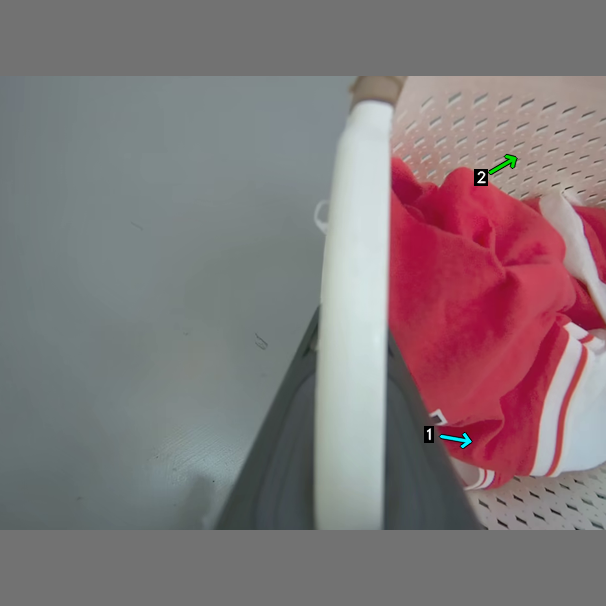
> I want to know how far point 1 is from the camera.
Approximately 6.0 inches
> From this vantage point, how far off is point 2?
Approximately 7.0 inches
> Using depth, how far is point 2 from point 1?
Approximately 6.6 inches
